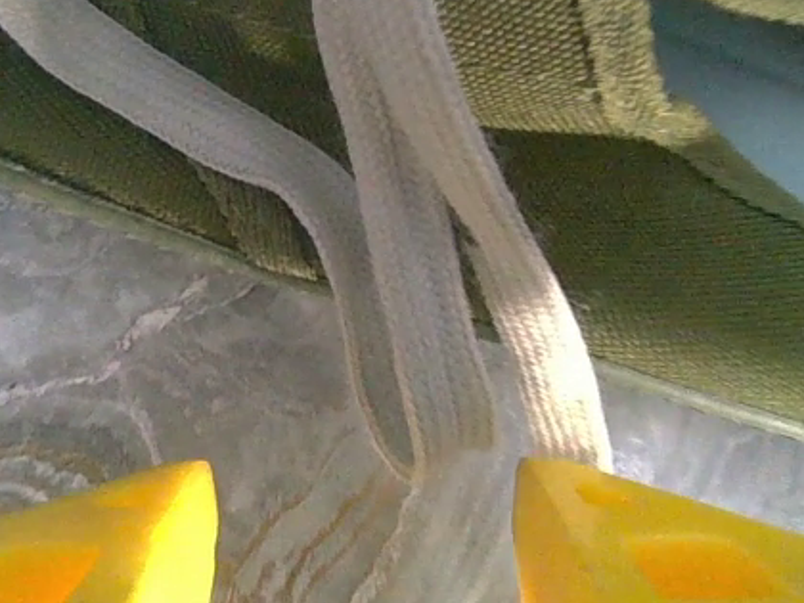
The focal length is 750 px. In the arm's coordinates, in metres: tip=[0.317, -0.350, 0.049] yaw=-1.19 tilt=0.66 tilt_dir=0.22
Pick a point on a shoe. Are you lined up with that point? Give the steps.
Shoe: at (789, 263)
Spot straight below the gripper: (341, 472)
Gap right in the picture ≈ 0.054 m
Gap up in the picture ≈ 0.029 m
Picture right, in the arm's axes = (cos(yaw), sin(yaw)) = (cos(-1.19), sin(-1.19)) = (0.372, -0.928)
Picture up, in the arm's axes = (-sin(yaw), cos(yaw)) = (0.928, 0.372)
Move = gap right × picture right + gap up × picture up = 0.054 × (0.372, -0.928) + 0.029 × (0.928, 0.372) = (0.047, -0.039) m
Target = tip + move = (0.317, -0.350) + (0.047, -0.039) = (0.364, -0.389) m
Length of the move = √(0.047² + (-0.039)²) = 0.061 m
Lined up (within 0.02 m)? 0.061 ≥ 0.02, so no
